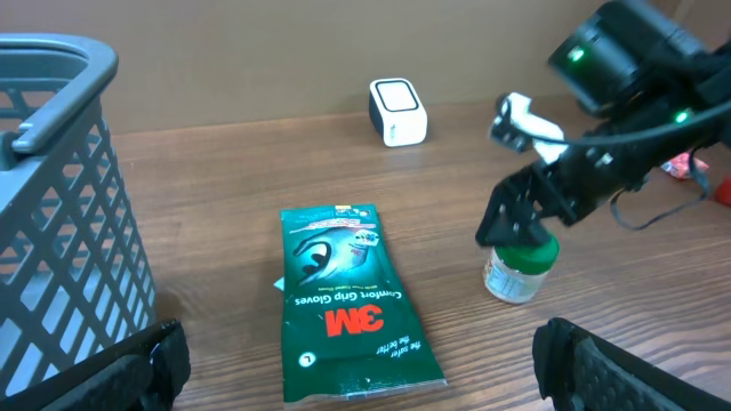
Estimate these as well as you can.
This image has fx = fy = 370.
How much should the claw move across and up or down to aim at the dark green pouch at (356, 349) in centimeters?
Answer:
left by 1.0 cm, then down by 19.4 cm
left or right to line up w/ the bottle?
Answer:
right
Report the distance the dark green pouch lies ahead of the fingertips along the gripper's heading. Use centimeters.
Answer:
17.6 cm
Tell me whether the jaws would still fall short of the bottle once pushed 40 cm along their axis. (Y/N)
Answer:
N
